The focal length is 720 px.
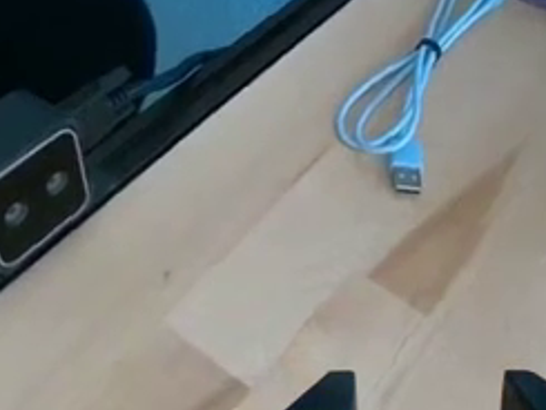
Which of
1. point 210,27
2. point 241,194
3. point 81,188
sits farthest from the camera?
point 210,27

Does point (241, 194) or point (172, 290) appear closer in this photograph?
point (172, 290)

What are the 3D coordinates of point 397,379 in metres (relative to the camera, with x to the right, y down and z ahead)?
(0.049, 0.068, 0.275)

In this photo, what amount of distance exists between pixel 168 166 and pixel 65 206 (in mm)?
57

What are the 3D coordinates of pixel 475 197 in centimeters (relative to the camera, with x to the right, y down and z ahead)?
(9.6, -0.4, 33.6)

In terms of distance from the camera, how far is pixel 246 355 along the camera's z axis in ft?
0.900

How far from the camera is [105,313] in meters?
0.278

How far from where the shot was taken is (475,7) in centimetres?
40.9

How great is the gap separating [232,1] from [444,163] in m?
1.361

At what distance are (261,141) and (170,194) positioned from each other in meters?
0.051

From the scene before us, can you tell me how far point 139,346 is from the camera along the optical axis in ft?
0.890

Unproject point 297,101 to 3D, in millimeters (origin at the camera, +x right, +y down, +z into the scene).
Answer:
(13, -49, 356)

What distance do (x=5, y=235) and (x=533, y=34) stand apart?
307 mm

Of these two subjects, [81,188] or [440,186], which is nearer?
[81,188]

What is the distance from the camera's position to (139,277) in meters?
0.288

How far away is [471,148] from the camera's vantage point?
0.354 meters

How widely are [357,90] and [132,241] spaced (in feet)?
0.453

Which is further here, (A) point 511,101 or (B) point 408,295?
(A) point 511,101

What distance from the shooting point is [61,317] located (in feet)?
0.901

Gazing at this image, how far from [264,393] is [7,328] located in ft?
0.309

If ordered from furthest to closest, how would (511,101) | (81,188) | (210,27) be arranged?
1. (210,27)
2. (511,101)
3. (81,188)

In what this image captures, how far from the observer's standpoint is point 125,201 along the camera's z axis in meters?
0.308

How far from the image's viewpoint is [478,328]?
11.54 inches
